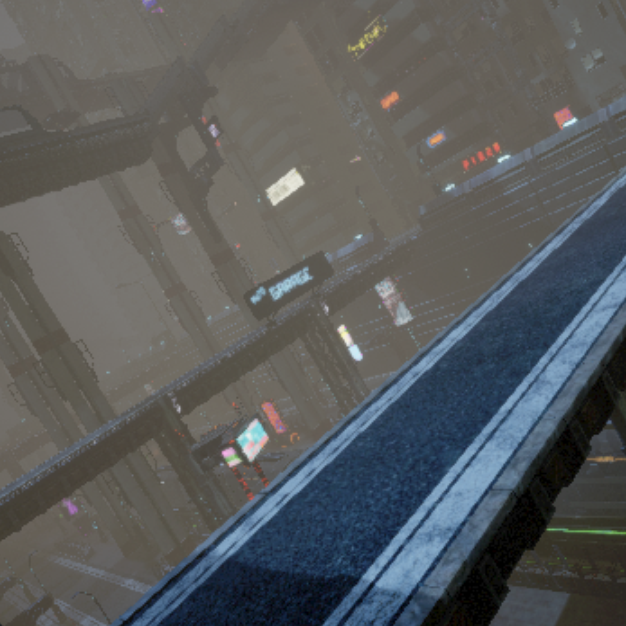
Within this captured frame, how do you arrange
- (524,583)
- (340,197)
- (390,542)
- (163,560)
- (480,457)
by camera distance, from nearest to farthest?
(390,542)
(480,457)
(524,583)
(163,560)
(340,197)

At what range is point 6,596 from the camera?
62.6 metres

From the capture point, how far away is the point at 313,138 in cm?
7536

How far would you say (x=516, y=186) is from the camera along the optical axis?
4250cm

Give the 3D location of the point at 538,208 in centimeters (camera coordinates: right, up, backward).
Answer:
(1700, 787, -4163)

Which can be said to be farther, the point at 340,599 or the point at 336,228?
the point at 336,228

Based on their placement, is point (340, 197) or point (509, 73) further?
point (340, 197)

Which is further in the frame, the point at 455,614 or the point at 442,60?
the point at 442,60

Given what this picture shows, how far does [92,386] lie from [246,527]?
3827 cm

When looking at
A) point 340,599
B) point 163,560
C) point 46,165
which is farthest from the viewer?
point 163,560

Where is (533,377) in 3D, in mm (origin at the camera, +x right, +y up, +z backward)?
(3026, -877, -7699)

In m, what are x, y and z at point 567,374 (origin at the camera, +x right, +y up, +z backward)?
(3.32, -0.79, -7.28)

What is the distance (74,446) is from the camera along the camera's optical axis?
112 ft

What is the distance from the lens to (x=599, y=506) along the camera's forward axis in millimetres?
19958

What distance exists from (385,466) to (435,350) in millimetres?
4373

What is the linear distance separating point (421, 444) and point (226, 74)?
7697 cm

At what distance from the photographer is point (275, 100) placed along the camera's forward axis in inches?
2896

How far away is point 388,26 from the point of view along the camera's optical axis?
5388 cm

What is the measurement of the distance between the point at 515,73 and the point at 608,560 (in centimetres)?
4519

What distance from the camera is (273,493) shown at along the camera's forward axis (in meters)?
9.26

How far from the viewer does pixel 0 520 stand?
30.1m

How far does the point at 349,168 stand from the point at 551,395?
242 ft

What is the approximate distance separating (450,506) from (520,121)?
176 ft
